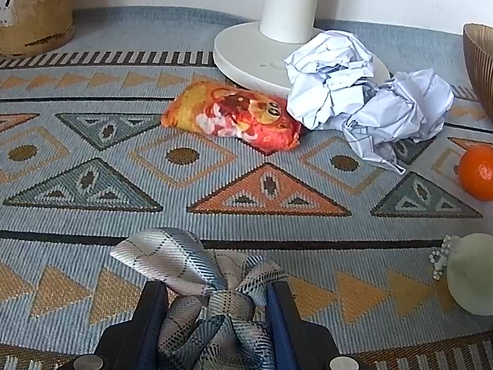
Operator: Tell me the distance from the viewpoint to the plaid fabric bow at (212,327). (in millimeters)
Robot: 106mm
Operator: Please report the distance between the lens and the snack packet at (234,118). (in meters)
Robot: 0.226m
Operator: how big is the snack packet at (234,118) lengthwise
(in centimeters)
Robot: 7.9cm
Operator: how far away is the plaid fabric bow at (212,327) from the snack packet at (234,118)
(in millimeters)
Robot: 147mm
